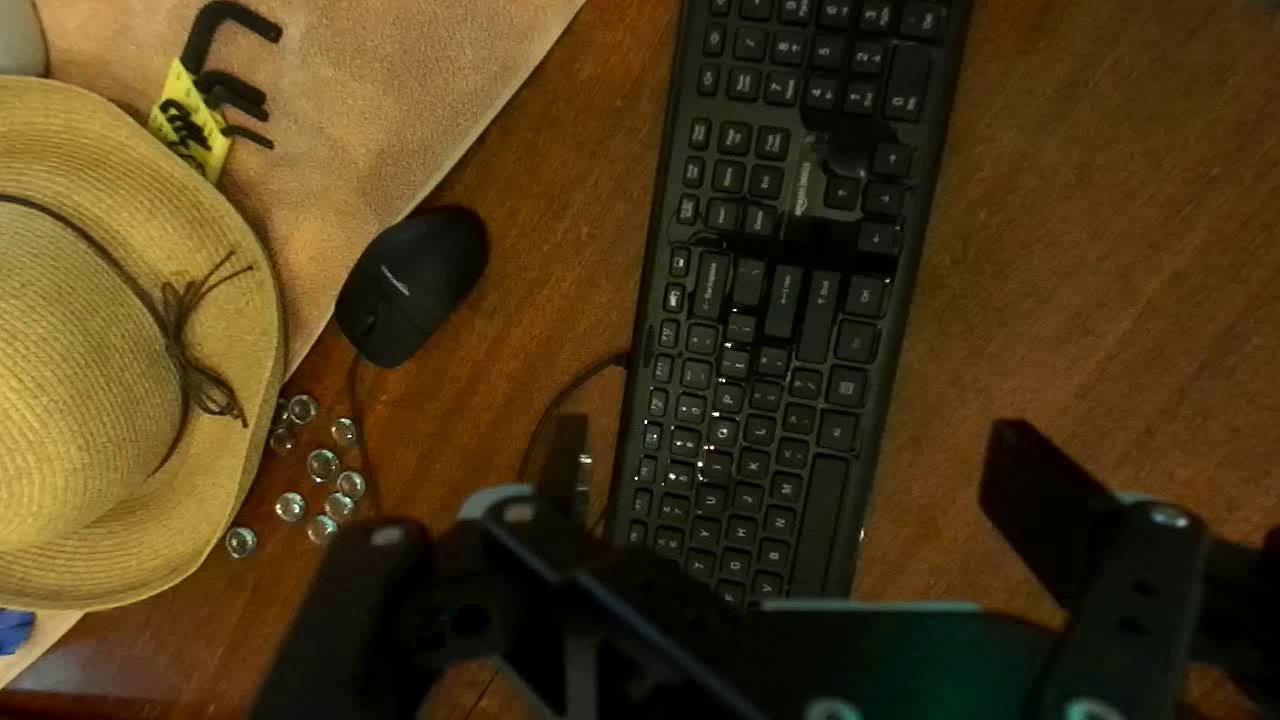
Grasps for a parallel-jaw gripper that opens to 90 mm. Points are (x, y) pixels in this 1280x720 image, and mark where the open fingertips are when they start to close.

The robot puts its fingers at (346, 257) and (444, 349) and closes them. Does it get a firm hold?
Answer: Yes

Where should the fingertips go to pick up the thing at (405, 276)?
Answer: [[358, 238], [458, 335]]

